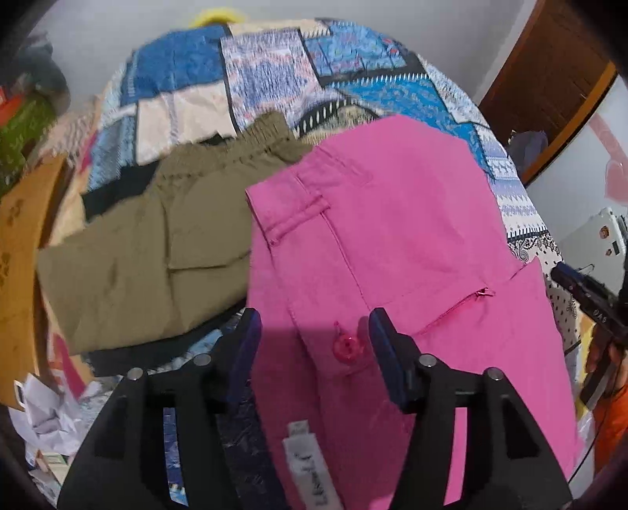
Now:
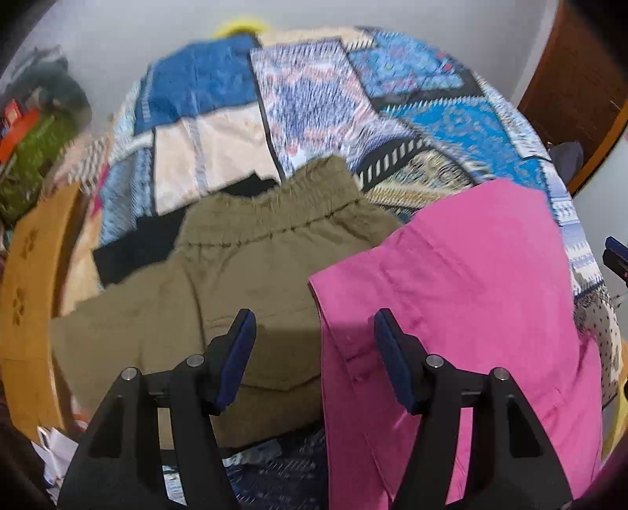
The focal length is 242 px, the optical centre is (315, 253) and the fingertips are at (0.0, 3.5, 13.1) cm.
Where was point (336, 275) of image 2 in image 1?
[264, 185]
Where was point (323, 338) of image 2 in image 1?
[253, 225]
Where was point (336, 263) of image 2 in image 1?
[266, 178]
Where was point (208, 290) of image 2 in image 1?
[175, 208]
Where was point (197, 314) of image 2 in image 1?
[165, 226]
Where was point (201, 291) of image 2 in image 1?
[170, 209]
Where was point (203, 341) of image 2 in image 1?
[167, 245]
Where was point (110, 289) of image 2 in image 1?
[94, 221]
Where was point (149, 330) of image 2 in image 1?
[124, 244]
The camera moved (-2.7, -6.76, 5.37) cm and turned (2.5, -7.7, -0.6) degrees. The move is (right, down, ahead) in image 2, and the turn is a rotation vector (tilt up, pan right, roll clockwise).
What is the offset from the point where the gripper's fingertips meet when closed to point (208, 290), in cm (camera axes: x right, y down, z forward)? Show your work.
Same point in image 1: (175, 208)
Lens distortion: too large to triangulate
Depth ≈ 17.7 cm
Right of the camera ≈ -8.5 cm
Down from the camera ≈ 2.9 cm
From the fingertips = (right, down, depth) − fingertips = (-8.5, 2.9, 17.7) − (0.0, 3.5, 13.1) = (-8.5, -0.6, 4.6) cm
Between the fingers? no
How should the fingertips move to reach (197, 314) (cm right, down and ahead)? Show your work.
Same point in image 1: (165, 226)
Lens distortion: too large to triangulate
Depth ≈ 16.8 cm
Right of the camera ≈ -9.2 cm
Down from the camera ≈ 4.8 cm
From the fingertips = (right, down, depth) − fingertips = (-9.2, 4.8, 16.8) − (0.0, 3.5, 13.1) = (-9.2, 1.3, 3.7) cm
Between the fingers? no
